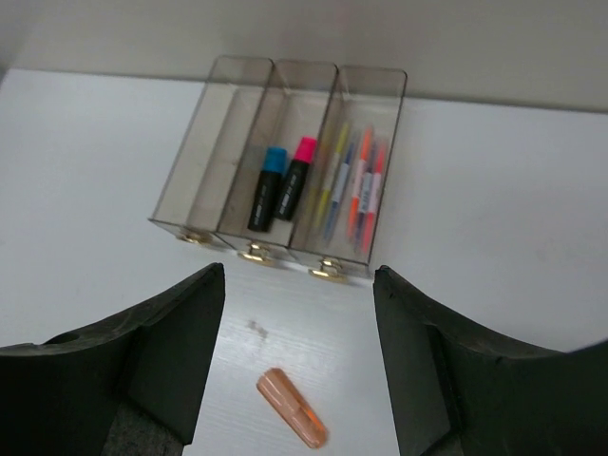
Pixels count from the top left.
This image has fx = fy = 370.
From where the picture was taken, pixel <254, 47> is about 445mm away.
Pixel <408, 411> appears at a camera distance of 97mm.
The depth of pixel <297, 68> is 446mm.
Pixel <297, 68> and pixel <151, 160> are 232mm apart.
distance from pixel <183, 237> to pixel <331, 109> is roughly 224mm
